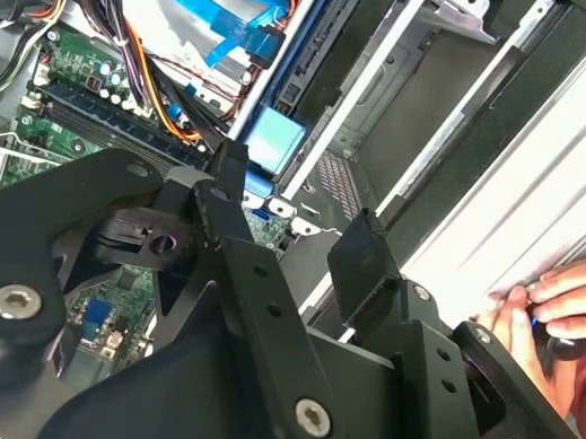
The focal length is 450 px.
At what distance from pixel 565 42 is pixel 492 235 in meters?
0.271

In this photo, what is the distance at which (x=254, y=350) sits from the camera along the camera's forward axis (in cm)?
7.1

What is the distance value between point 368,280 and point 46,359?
9.2 centimetres

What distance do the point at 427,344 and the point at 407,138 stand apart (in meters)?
0.205

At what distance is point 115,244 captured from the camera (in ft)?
0.328

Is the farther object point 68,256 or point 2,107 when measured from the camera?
point 2,107

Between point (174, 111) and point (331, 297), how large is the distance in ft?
0.566

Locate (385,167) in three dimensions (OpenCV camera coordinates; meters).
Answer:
(0.060, -0.034, 0.295)

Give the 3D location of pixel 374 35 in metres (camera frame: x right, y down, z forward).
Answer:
(0.035, -0.080, 0.196)

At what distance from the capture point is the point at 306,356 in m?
0.075

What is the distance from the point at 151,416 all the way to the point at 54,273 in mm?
28

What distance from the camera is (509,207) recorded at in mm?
410

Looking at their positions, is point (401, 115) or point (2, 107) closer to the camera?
point (401, 115)

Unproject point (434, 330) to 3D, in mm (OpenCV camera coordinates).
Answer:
(33, 26, 105)

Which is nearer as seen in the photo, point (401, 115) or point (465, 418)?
point (465, 418)

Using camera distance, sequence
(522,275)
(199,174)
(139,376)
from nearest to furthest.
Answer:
(139,376) < (199,174) < (522,275)

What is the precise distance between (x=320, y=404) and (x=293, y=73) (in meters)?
0.164

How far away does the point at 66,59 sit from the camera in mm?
327

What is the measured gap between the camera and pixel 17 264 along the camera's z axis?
67 millimetres

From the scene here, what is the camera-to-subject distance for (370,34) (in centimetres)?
19.5

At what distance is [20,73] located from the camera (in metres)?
0.337

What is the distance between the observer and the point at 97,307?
43.2cm

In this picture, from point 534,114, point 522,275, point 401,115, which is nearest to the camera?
point 534,114
